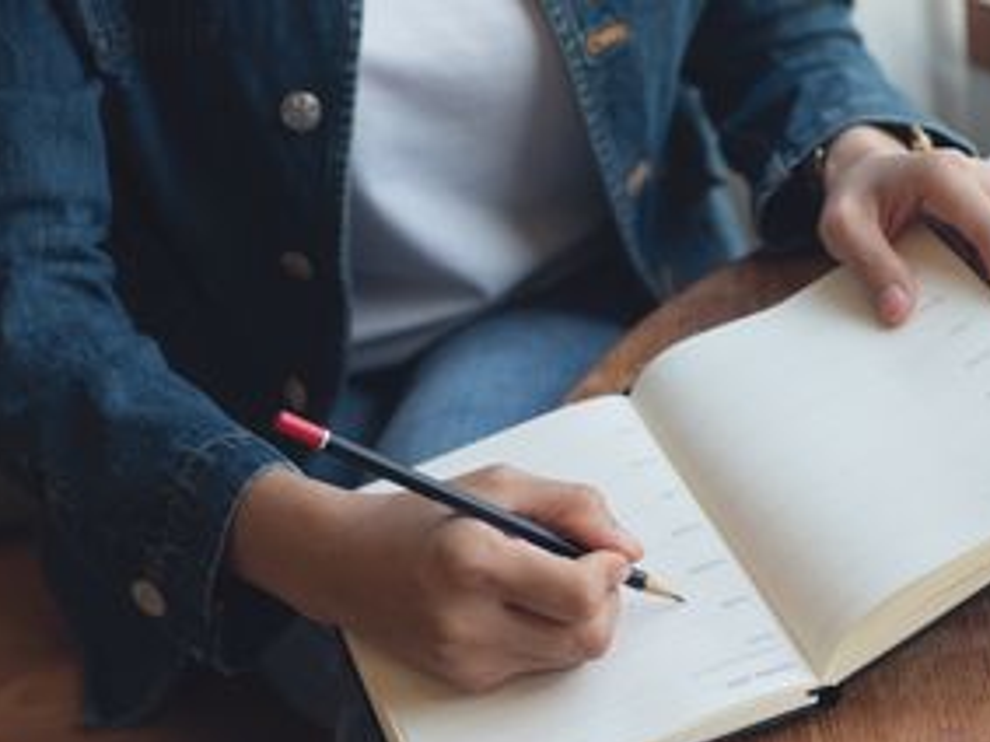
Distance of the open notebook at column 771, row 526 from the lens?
approximately 92.9 cm
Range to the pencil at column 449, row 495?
approximately 89.9 cm
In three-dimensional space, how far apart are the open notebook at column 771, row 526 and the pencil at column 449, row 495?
approximately 12.6 cm
